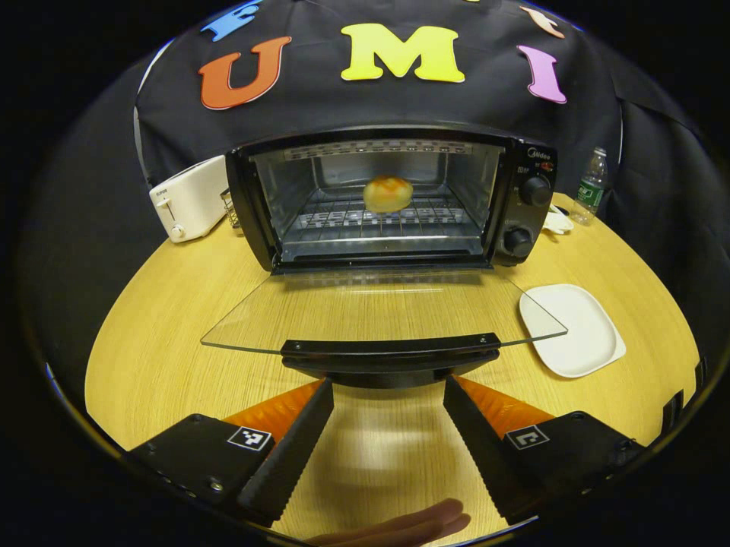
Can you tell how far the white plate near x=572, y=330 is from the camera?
~19.4 centimeters
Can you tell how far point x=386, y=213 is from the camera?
~31.2 centimeters
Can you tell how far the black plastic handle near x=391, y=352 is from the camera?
~12.6 centimeters
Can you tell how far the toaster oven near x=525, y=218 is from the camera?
~21.7 centimeters
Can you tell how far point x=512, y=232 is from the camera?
~23.1 centimeters
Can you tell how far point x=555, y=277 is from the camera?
~26.2 centimeters
